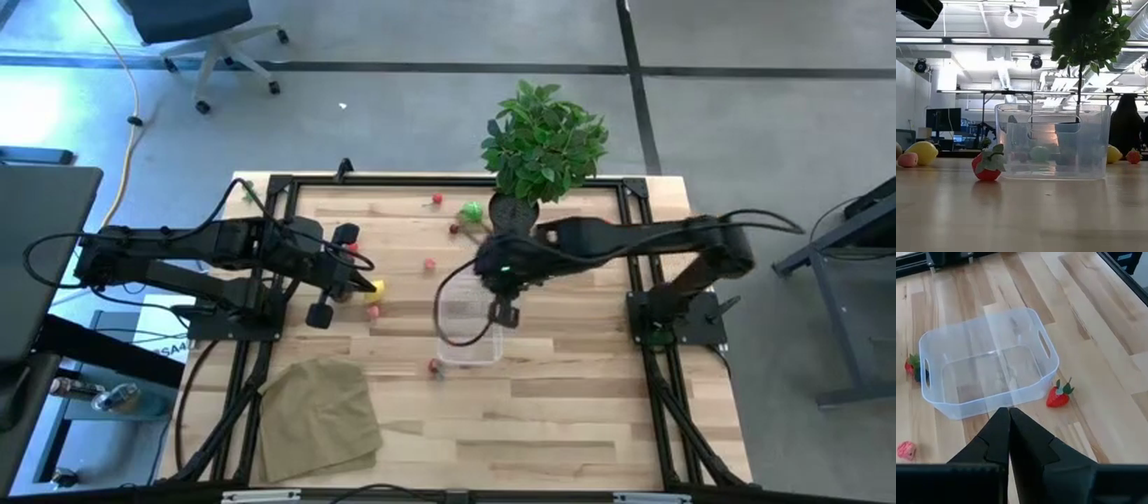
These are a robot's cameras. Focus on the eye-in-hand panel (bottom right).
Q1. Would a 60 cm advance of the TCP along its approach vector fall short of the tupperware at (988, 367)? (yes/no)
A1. No.

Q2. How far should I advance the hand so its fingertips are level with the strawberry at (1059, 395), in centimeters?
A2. 22.4 cm.

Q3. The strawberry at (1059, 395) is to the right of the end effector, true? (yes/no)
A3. Yes.

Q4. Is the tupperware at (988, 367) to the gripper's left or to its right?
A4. Left.

